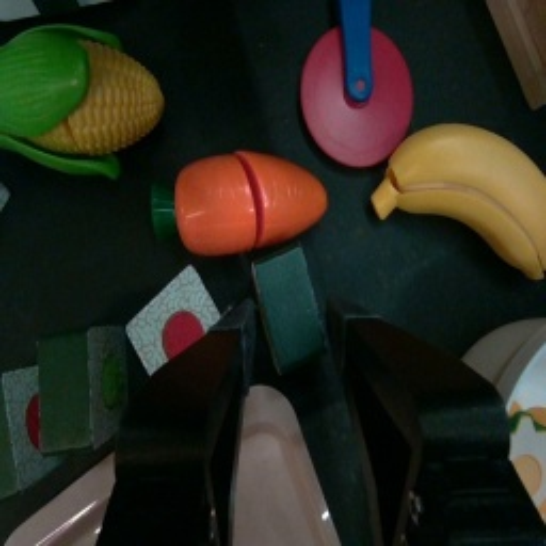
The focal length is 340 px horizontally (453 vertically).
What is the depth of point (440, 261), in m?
0.163
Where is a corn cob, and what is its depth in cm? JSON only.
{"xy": [75, 90], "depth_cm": 13.3}
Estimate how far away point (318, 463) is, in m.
0.154
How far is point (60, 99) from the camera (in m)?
0.133
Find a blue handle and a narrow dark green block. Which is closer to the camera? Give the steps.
Blue handle: at (357, 90), depth ≈ 15.5 cm
Narrow dark green block: at (282, 306), depth ≈ 13.0 cm
Depths: 13.0 < 15.5
Answer: narrow dark green block
